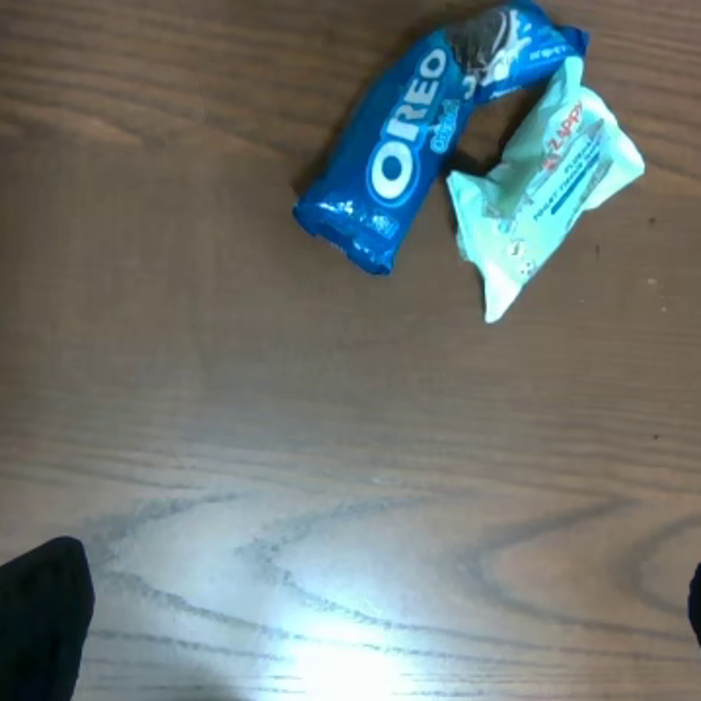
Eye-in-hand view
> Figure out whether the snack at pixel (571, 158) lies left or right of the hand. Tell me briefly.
For the snack at pixel (571, 158), it's right.
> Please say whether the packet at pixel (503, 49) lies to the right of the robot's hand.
Yes
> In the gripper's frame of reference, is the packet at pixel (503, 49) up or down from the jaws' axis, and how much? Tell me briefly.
69 millimetres up.
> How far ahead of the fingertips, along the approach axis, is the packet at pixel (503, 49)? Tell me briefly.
It's 278 millimetres.
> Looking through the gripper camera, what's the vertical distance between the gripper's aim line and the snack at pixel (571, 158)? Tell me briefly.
Shift 20 millimetres up to line up.
